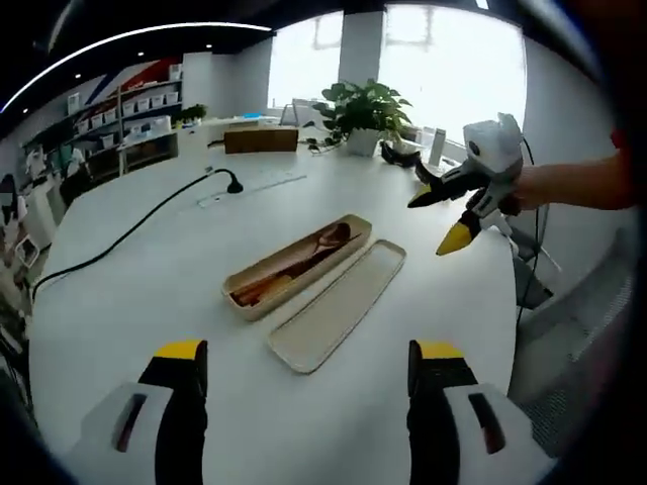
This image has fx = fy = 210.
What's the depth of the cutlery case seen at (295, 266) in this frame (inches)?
Approximately 10.3 in
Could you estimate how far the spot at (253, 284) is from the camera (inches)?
Approximately 9.0 in
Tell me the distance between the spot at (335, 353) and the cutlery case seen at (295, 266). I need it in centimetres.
Approximately 11.6 cm
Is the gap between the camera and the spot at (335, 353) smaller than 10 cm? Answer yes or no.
No
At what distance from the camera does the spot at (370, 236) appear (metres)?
Approximately 0.349 m
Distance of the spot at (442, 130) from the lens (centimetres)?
Approximately 88.8 cm
